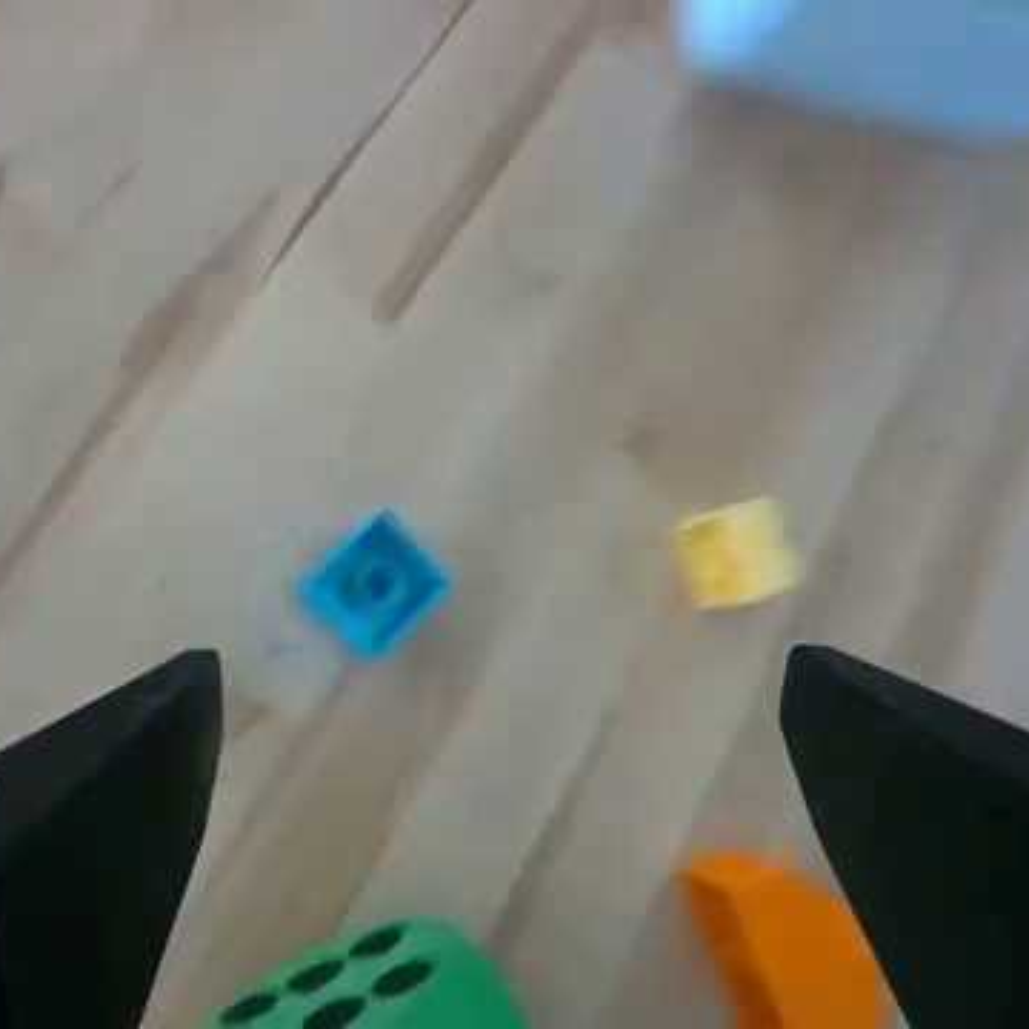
> Which vertical direction in the image is the small blue brick seen at (375, 584) from the green dotted foam die? Choose up or down.
(1) up
(2) down
1
> Quick check: is the small blue brick seen at (375, 584) too wide for fingers that open to 5.2 centimeters?
(1) No
(2) Yes
1
